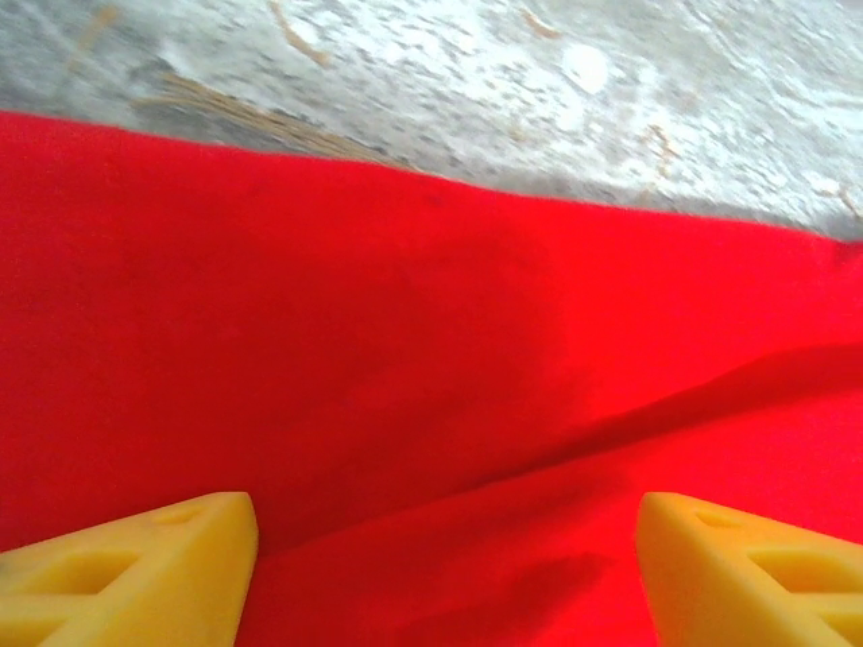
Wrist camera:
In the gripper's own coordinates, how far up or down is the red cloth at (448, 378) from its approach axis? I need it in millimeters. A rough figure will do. Up 17 mm.
